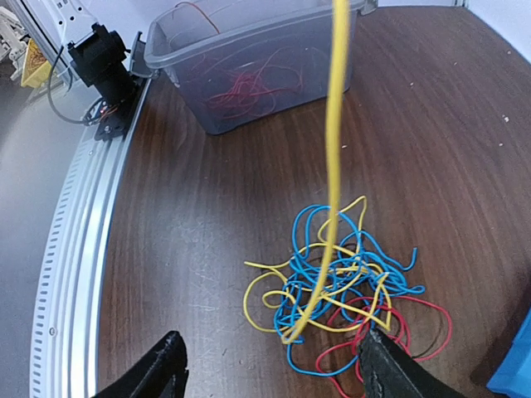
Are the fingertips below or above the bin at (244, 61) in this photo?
Below.
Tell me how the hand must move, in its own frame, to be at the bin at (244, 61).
Left: 2.8 centimetres, up: 10.7 centimetres, forward: 22.8 centimetres.
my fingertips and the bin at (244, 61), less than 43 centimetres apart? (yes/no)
Yes.
